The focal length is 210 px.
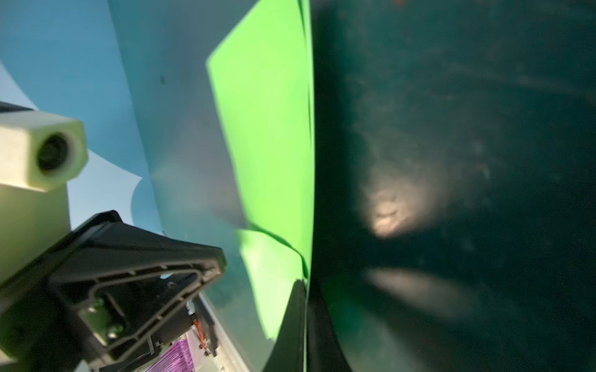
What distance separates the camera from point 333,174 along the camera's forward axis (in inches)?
3.47

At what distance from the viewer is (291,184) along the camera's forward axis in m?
0.108

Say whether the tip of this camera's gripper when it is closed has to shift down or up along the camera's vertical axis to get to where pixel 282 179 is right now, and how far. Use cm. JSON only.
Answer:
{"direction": "up", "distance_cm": 4.8}

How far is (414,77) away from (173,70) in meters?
0.234

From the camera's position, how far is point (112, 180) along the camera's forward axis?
0.549 meters

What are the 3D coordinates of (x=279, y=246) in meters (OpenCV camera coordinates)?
(-0.012, 0.042, 0.130)

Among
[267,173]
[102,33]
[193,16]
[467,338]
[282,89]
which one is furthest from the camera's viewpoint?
[102,33]

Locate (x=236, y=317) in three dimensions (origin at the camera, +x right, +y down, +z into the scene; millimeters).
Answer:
(-72, 154, 238)

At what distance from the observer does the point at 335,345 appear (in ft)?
0.201

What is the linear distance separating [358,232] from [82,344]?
159mm

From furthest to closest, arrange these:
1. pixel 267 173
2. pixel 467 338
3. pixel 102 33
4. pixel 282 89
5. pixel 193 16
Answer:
pixel 102 33 → pixel 193 16 → pixel 267 173 → pixel 282 89 → pixel 467 338

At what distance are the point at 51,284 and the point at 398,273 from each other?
159 millimetres

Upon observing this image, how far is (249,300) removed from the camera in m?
0.194

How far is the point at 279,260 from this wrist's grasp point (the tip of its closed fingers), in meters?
0.041

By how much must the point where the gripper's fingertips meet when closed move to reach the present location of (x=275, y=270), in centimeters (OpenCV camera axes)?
(-1.5, 1.0, 4.6)

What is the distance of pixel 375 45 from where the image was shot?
6.5cm

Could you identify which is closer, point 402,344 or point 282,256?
point 402,344

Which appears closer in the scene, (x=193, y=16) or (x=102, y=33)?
(x=193, y=16)

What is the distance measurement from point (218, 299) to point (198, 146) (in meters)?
0.202

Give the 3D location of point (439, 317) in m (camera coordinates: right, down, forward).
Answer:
(0.045, 0.044, 0.068)

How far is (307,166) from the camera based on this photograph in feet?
0.312

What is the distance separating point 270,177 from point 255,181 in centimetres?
1.7

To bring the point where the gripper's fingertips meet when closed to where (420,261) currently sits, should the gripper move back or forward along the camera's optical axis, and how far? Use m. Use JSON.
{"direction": "back", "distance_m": 0.026}

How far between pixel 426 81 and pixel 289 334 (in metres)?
0.080

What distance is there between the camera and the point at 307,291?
8.6 cm

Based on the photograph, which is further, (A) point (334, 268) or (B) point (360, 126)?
(A) point (334, 268)

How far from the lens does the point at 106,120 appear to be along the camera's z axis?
20.67 inches
